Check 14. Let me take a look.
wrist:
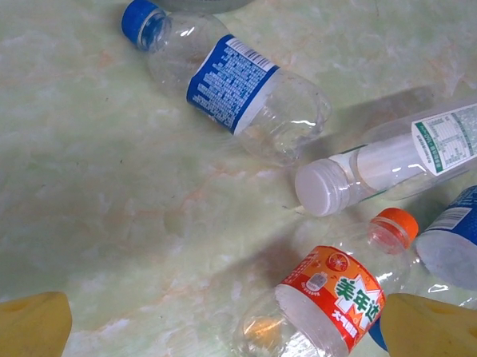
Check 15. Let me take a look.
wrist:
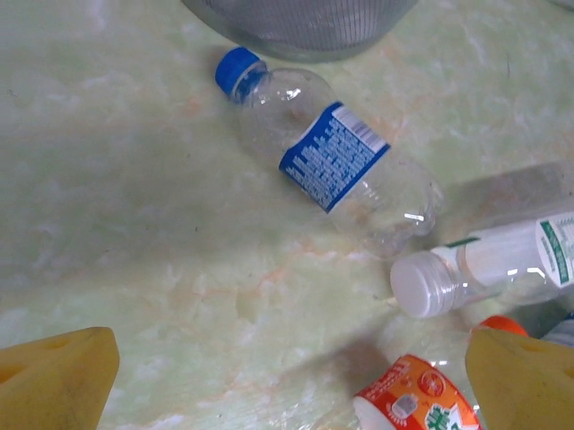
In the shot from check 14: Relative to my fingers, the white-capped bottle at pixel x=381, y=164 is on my right.
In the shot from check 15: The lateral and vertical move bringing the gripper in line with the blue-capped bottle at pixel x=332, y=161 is 2.1cm to the right and 0.5cm up.
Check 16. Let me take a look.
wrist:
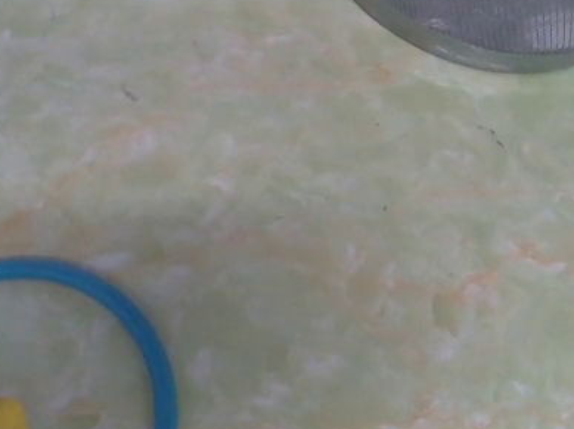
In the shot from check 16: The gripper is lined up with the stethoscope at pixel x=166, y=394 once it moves 5.8cm to the left and 9.7cm down.
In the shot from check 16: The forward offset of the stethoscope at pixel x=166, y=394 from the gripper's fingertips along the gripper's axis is 9.0cm.
